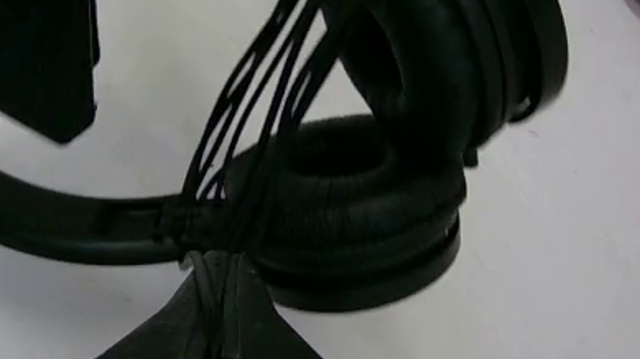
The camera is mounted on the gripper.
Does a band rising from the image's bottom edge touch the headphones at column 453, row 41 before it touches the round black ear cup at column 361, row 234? No
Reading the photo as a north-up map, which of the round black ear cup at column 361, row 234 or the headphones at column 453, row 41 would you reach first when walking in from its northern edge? The headphones
